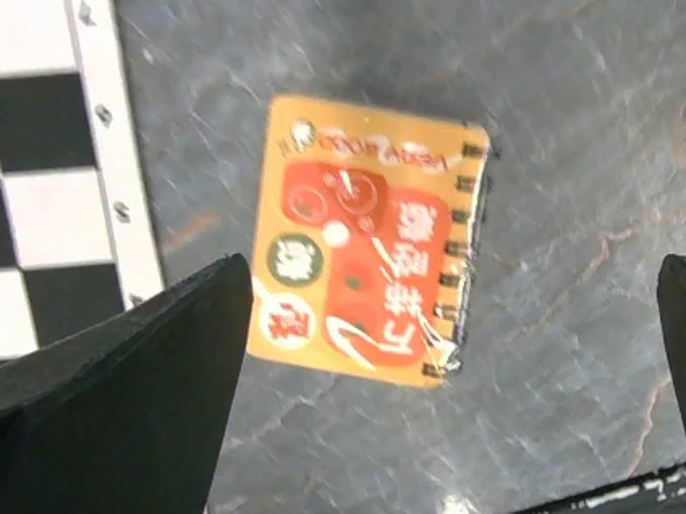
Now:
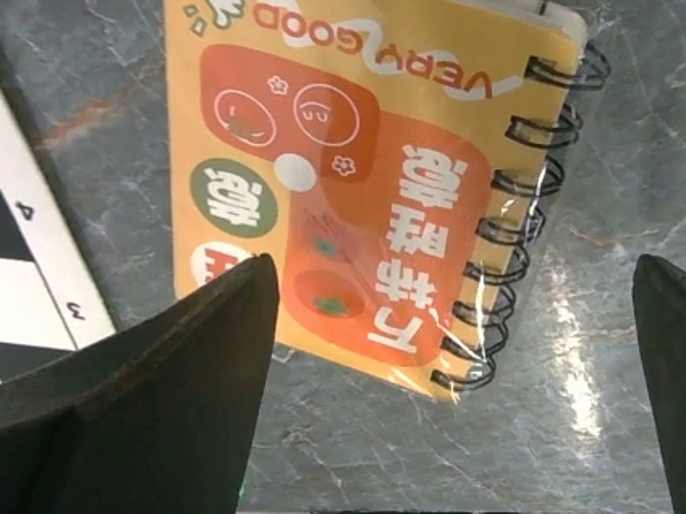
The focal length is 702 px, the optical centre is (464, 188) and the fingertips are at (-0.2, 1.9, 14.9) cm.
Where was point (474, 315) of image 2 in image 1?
[447, 312]
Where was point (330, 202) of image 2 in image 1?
[357, 250]
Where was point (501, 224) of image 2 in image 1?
[457, 242]
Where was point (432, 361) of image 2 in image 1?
[423, 356]
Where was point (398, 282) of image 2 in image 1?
[399, 299]
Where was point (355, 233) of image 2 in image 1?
[371, 269]
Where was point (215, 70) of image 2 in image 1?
[293, 177]
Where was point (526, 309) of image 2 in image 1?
[475, 318]
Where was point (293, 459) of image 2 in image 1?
[312, 507]
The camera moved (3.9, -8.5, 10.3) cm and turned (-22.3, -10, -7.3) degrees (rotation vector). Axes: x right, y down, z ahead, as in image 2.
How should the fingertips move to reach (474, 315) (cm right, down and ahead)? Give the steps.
Match in image 1: (447, 312)
Lens distortion: small
Without the rotation = (447, 312) rotated by (22.3, 10, 7.3) degrees = (574, 40)
Parallax in y = 40 - 315 = -275 px
Pixels from centre = 40 - 188 = -148 px
Depth = (focal length · move down - pixels from centre · move ahead) / parallax = (702 · (-8.5) - (-148) · 10.3) / (-275) = (-5967 - (-1524.4)) / (-275) = -4442.6 / (-275) = 16.2 cm
Right of the camera = (x - centre x) · depth / focal length = (474 - 464) · 16.2 / 702 = 0.2 cm
Down from the camera = (y - centre y) · depth / focal length = (315 - 188) · 16.2 / 702 = 2.9 cm
From the fingertips = (right, down, depth) - fingertips = (0.2, 2.9, 16.2) - (-0.2, 1.9, 14.9) = (0.4, 1.0, 1.3) cm
Between the fingers? maybe
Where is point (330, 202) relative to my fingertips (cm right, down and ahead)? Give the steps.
Match in image 1: (357, 250)
Lens distortion: small
Without the rotation = (357, 250) rotated by (22.3, 10, 7.3) degrees = (490, -36)
Parallax in y = -36 - 202 = -238 px
Pixels from centre = -36 - 188 = -224 px
Depth = (focal length · move down - pixels from centre · move ahead) / parallax = (702 · (-8.5) - (-224) · 10.3) / (-238) = (-5967 - (-2307.2)) / (-238) = -3659.8 / (-238) = 15.4 cm
Right of the camera = (x - centre x) · depth / focal length = (330 - 464) · 15.4 / 702 = -2.9 cm
Down from the camera = (y - centre y) · depth / focal length = (202 - 188) · 15.4 / 702 = 0.3 cm
From the fingertips = (right, down, depth) - fingertips = (-2.9, 0.3, 15.4) - (-0.2, 1.9, 14.9) = (-2.7, -1.6, 0.5) cm
Between the fingers? no
